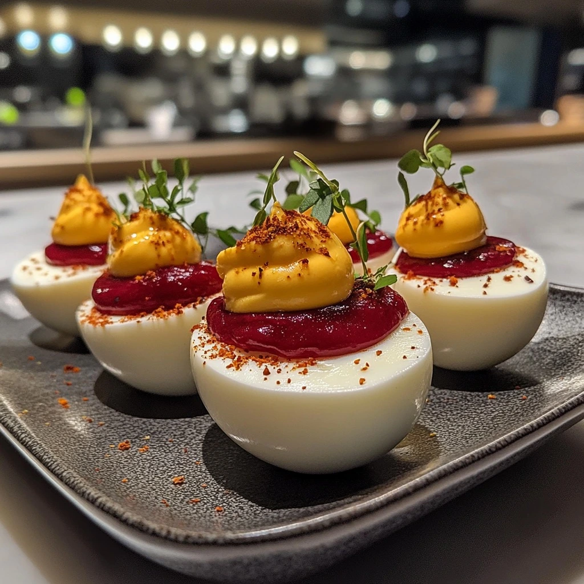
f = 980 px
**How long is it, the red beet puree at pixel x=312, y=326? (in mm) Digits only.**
37

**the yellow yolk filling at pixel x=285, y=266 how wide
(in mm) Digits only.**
26

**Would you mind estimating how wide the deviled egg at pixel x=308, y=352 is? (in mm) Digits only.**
48

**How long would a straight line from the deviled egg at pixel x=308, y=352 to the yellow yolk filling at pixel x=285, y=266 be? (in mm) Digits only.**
18

